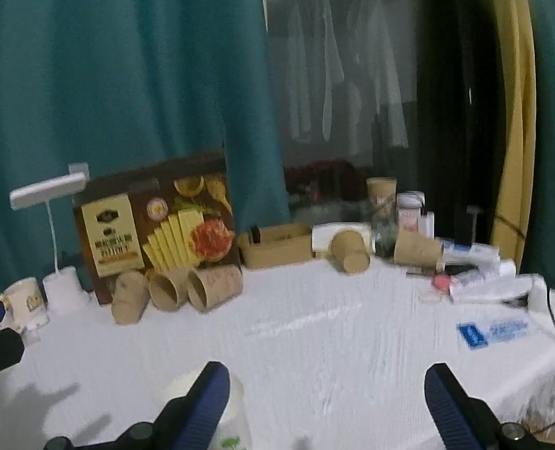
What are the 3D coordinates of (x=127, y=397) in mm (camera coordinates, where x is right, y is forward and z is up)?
(-200, 331, -204)

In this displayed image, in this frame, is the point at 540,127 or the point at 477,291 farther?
the point at 540,127

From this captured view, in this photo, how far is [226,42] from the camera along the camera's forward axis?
0.606 meters

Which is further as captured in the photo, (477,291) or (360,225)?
(360,225)

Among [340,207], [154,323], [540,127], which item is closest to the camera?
[154,323]

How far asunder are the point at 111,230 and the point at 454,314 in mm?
629

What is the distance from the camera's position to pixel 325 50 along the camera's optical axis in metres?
1.291

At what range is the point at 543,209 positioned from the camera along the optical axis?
77.4 centimetres

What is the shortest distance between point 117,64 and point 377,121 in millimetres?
1178

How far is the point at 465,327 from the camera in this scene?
0.368 metres

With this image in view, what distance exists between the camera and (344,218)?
130.1cm

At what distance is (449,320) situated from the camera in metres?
0.390

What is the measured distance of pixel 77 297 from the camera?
2.064 ft

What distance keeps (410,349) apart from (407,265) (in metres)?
0.258

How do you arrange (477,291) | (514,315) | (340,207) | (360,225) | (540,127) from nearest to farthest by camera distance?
(514,315)
(477,291)
(360,225)
(540,127)
(340,207)

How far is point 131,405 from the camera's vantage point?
315mm

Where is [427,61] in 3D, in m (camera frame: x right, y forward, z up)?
(0.584, 1.114, 0.720)

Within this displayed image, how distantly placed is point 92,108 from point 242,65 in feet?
1.138

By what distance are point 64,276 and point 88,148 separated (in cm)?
29.0

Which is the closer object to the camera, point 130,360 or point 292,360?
point 292,360

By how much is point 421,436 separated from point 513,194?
0.897m

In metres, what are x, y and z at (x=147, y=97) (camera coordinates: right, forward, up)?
(-0.299, 0.645, 0.296)

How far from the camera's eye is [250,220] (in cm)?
75.0
